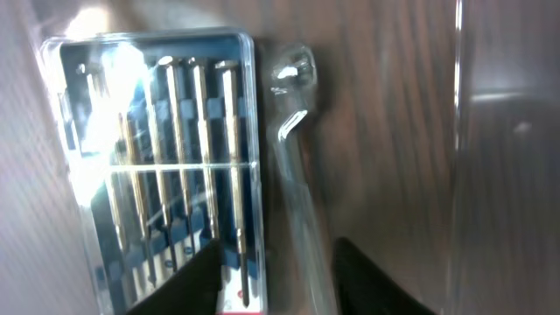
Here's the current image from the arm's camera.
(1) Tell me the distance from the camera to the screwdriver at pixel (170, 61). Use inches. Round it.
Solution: 4
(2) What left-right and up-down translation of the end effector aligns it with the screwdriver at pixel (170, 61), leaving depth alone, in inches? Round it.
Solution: left by 2 and up by 2
